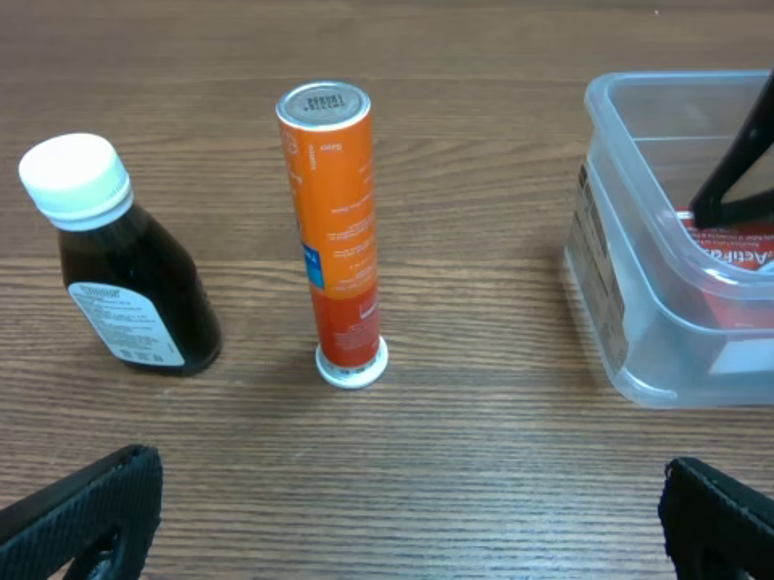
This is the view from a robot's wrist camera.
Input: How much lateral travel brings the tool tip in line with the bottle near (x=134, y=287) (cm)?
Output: Left 10.5 cm
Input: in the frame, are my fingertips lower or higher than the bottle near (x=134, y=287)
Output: Lower
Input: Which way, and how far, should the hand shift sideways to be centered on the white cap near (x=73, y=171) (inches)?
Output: Left 4.3 in
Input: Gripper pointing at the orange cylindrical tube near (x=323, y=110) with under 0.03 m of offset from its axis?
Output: No
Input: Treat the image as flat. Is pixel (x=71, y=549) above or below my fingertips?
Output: Below
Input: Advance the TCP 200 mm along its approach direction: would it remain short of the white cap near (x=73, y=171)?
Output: No
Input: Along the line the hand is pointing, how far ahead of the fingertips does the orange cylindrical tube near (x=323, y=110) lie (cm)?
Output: ~8.6 cm
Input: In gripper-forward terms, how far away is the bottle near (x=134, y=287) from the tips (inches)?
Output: ~4.3 in
